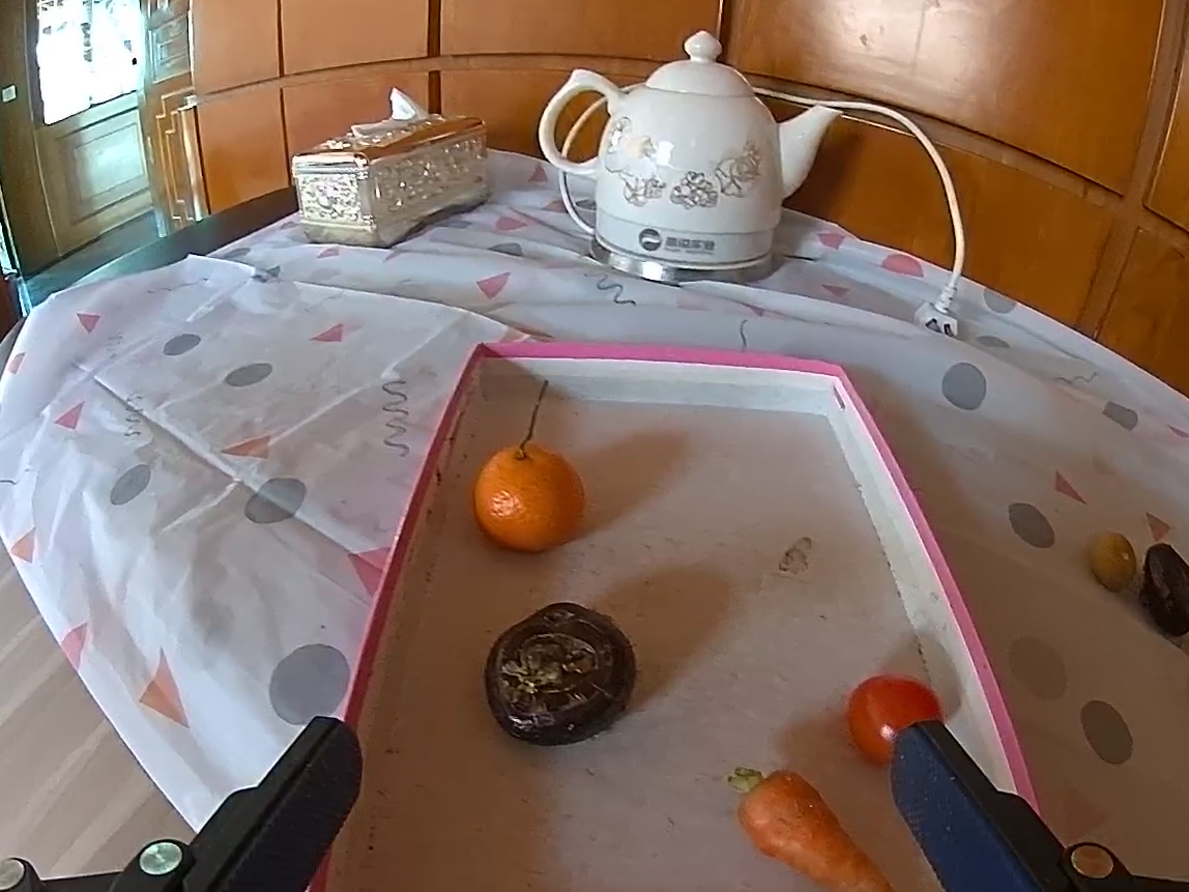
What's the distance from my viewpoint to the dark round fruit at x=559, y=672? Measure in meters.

0.175 m

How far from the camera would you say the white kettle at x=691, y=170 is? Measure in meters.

0.398 m

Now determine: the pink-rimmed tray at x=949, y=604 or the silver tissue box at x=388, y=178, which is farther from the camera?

the silver tissue box

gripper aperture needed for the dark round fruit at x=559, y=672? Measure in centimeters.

4.5 cm

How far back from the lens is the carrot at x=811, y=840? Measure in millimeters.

147 mm

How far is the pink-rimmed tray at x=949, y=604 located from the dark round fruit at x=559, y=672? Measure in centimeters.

13.4 cm

